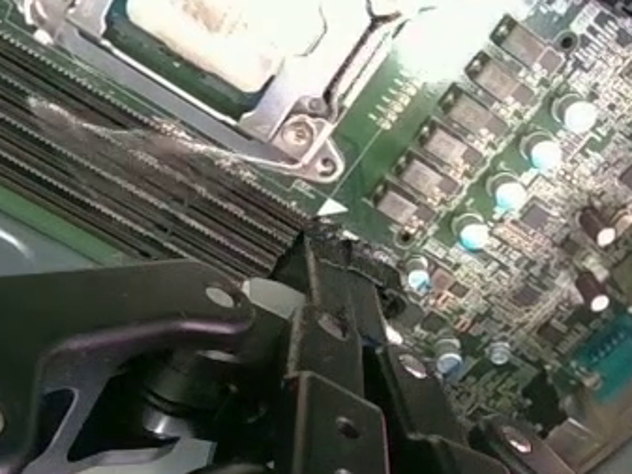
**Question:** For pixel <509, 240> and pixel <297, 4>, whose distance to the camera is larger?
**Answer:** pixel <509, 240>

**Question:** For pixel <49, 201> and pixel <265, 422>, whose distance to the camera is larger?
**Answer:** pixel <49, 201>

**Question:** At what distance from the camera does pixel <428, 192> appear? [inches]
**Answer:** 8.2 inches

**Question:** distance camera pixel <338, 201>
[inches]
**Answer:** 8.4 inches

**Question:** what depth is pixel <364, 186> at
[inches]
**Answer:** 8.3 inches

